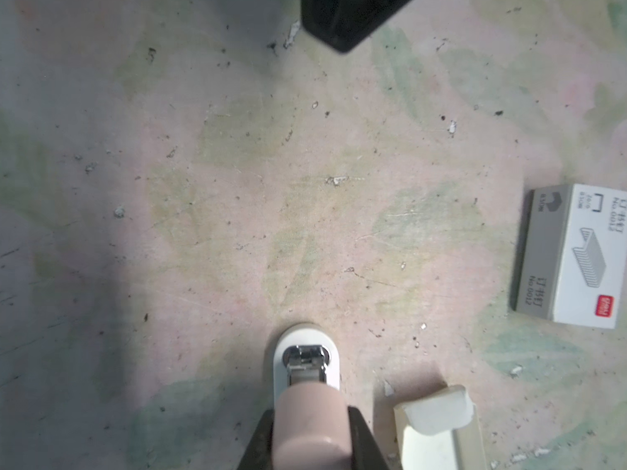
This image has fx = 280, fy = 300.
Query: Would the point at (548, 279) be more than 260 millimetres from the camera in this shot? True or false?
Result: False
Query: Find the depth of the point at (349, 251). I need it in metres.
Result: About 0.123 metres.
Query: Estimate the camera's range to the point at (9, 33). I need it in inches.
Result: I'd estimate 4.4 inches.
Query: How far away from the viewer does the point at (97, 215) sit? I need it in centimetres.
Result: It's roughly 11.3 centimetres from the lens.
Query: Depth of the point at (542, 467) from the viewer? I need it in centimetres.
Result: About 13.0 centimetres.
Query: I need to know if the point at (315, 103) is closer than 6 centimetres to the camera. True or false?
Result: False
